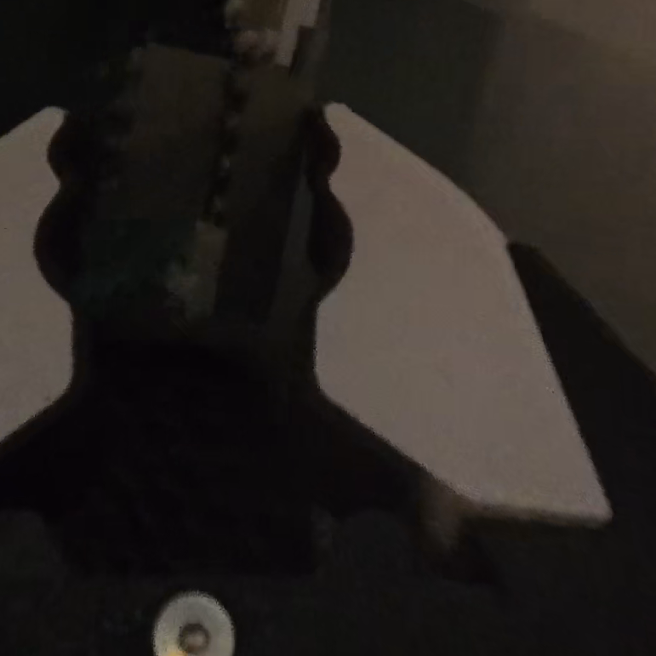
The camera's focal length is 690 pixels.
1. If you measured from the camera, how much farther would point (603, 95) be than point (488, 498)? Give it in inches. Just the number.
4.9
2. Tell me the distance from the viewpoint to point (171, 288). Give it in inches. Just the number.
5.2
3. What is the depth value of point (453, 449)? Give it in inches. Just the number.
2.9
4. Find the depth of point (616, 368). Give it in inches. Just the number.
3.4
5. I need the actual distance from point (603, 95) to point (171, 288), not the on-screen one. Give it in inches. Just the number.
5.3
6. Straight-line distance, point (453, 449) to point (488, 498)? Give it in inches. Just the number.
0.2
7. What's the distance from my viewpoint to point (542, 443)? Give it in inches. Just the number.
3.0
